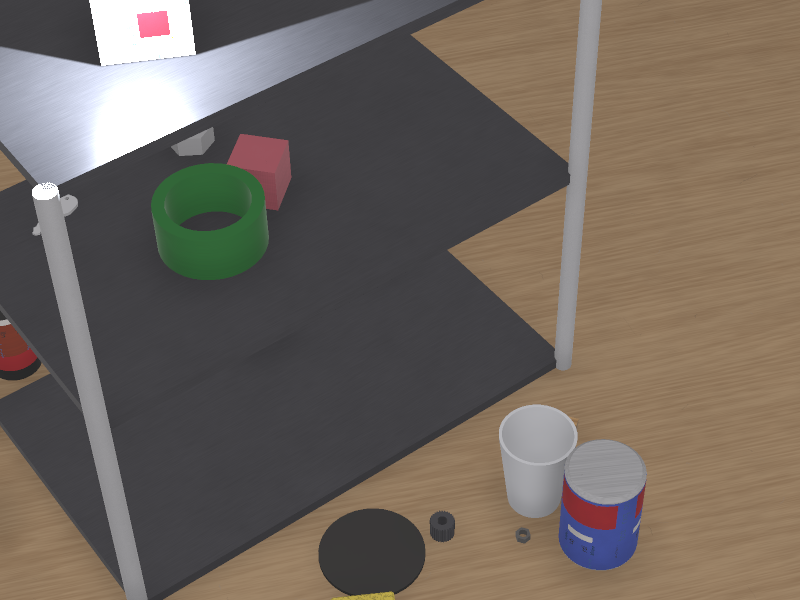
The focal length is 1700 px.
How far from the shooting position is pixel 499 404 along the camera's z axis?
1725 millimetres

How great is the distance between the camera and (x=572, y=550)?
5.166 ft

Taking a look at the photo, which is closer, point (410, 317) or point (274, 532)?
point (274, 532)

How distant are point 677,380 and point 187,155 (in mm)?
552

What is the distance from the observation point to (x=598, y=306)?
181.8 centimetres

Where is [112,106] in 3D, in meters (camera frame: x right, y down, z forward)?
(-0.211, -0.142, 1.244)

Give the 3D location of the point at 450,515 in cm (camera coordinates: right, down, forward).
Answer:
(4.8, 20.4, 160.7)

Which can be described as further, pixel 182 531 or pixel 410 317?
pixel 410 317

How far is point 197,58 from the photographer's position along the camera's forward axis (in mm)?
1282

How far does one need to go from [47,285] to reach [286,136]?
278mm

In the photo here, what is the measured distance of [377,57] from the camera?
1.691 m

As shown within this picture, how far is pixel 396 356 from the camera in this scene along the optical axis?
1.757 meters

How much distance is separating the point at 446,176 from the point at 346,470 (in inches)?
12.14

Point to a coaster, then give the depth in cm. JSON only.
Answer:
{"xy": [371, 552], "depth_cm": 159.7}

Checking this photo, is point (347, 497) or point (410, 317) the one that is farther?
point (410, 317)

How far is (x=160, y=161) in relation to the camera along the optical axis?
5.209ft

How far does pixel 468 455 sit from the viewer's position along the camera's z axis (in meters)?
1.680

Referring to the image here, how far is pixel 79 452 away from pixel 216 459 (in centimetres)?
13.7
